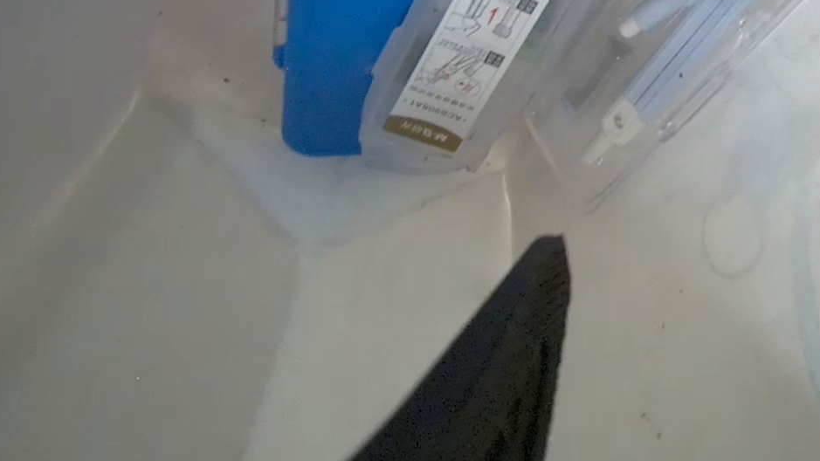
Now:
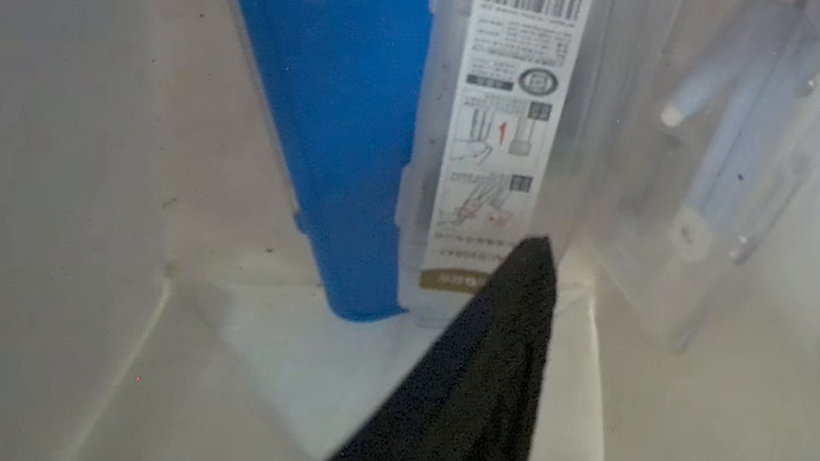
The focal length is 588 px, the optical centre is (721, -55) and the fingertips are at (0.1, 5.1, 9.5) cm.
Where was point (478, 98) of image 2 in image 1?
out of view
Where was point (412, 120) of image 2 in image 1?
out of view
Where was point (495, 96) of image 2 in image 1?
out of view
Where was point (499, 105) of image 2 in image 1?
out of view
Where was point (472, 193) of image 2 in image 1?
[453, 59]
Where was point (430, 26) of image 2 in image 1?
out of view
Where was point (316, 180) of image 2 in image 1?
[311, 21]
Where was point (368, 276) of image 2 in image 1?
[330, 114]
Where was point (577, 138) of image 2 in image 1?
[548, 33]
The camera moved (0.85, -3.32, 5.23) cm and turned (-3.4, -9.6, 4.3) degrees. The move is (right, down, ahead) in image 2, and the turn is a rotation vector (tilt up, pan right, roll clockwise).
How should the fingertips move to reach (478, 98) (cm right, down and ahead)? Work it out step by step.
Match in image 1: out of view, so can't triangulate
Estimated depth ≈ 12.9 cm
Right of the camera ≈ -5.4 cm
Down from the camera ≈ 3.1 cm
Offset = (right, down, depth) - fingertips = (-5.4, 3.1, 12.9) - (0.1, 5.1, 9.5) = (-5.5, -2.0, 3.4) cm
Between the fingers? no
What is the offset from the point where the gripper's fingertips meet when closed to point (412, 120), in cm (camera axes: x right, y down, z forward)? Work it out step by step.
Match in image 1: out of view, so can't triangulate
Estimated depth ≈ 14.4 cm
Right of the camera ≈ -7.6 cm
Down from the camera ≈ 4.0 cm
Offset = (right, down, depth) - fingertips = (-7.6, 4.0, 14.4) - (0.1, 5.1, 9.5) = (-7.7, -1.1, 4.9) cm
Between the fingers? no
